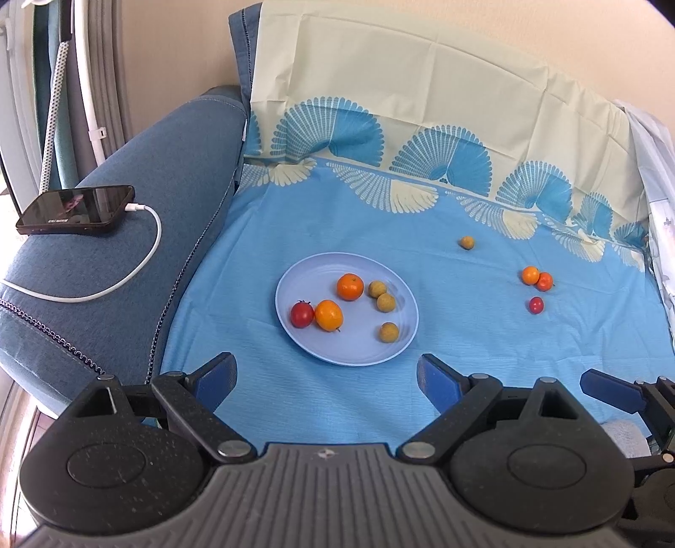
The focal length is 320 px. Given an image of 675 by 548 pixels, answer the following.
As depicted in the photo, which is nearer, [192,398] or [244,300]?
[192,398]

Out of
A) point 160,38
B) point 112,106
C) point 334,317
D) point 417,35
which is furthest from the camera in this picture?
point 112,106

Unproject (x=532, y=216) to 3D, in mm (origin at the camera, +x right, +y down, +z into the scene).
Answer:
(532, -173, 690)

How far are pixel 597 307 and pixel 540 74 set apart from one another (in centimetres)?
58.1

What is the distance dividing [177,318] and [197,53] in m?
0.775

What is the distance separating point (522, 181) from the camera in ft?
2.254

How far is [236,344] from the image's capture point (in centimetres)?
36.1

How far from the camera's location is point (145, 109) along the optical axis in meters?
0.760

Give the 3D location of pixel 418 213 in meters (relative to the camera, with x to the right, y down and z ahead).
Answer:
(0.186, -0.146, 0.631)

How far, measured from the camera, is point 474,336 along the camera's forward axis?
43.2 centimetres

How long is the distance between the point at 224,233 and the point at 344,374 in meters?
0.285

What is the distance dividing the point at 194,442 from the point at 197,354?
12.05 inches

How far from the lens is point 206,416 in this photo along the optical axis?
2.84 inches

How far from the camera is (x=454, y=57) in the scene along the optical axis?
528mm

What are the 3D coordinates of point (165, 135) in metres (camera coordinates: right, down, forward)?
(-0.272, -0.243, 0.426)

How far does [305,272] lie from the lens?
1.499 ft

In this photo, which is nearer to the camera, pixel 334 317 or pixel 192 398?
pixel 192 398

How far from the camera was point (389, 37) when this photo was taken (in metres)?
0.512

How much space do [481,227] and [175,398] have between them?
0.685m

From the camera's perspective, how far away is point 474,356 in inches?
15.93

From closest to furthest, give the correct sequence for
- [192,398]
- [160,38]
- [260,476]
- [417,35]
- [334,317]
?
[260,476] < [192,398] < [334,317] < [417,35] < [160,38]

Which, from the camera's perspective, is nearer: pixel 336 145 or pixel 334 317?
pixel 334 317

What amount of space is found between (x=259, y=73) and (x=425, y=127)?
0.390 metres
